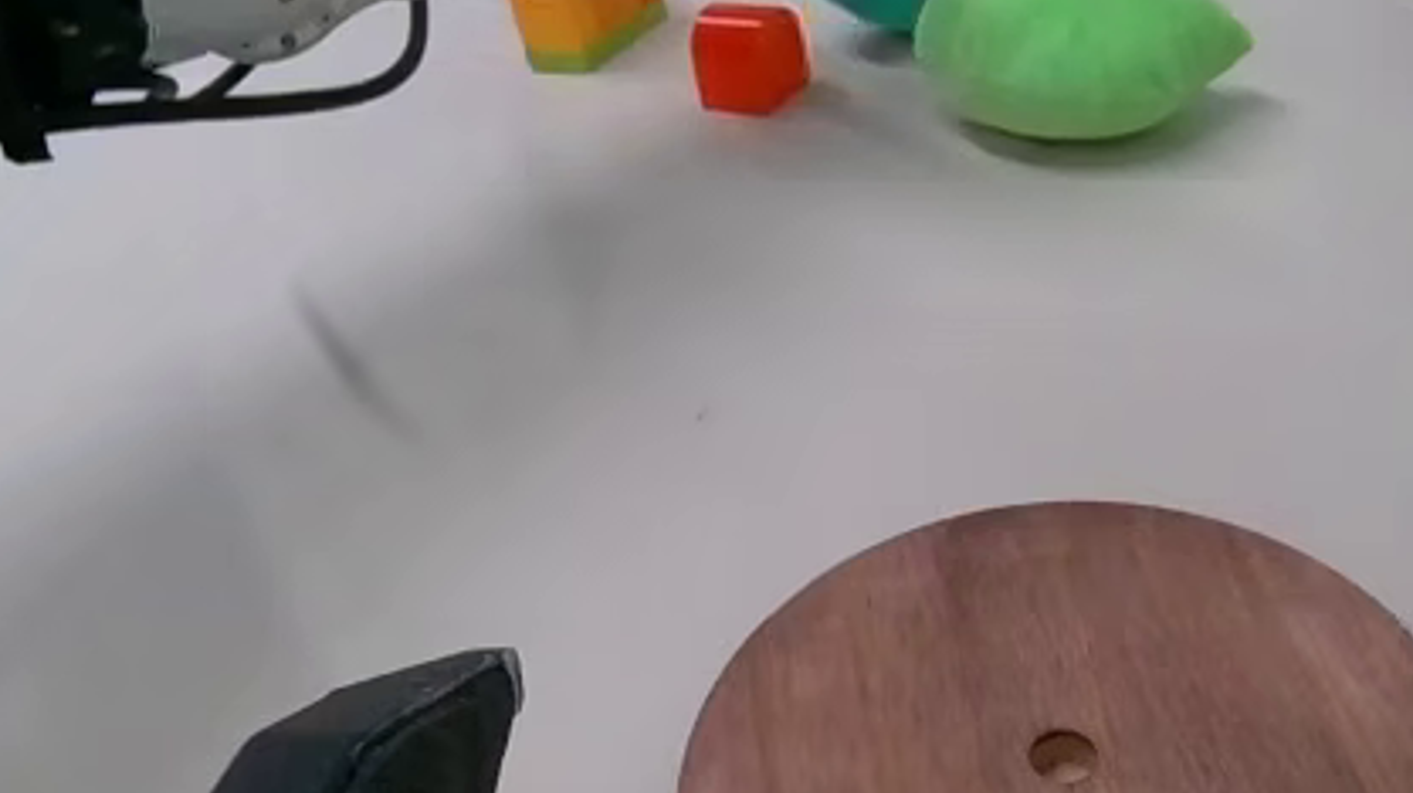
How far does the orange block at pixel <747, 59> sit from the green plush at pixel <1055, 38>? No need to be exact. -> 12 cm.
width of the orange block at pixel <747, 59>? No need to be exact. -> 4 cm.
